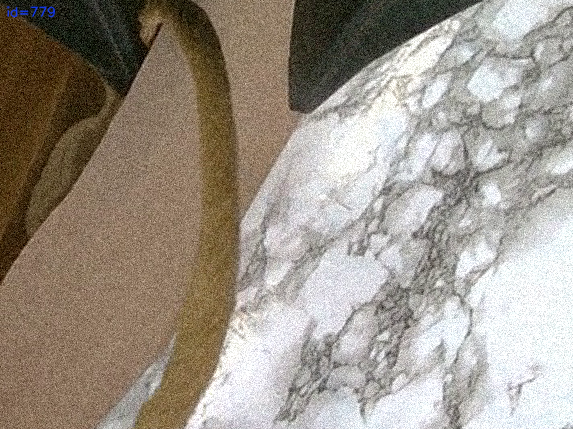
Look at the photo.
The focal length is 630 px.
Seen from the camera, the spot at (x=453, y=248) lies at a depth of 42 cm.
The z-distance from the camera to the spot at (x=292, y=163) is 42 cm.
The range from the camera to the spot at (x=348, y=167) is 42 cm.
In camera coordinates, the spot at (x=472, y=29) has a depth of 41 cm.
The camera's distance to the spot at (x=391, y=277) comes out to 42 cm.
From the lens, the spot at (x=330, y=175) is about 42 cm away.
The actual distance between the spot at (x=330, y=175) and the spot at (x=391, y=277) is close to 8 cm.
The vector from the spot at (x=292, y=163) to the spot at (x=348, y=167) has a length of 4 cm.
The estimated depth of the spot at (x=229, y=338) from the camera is 42 cm.
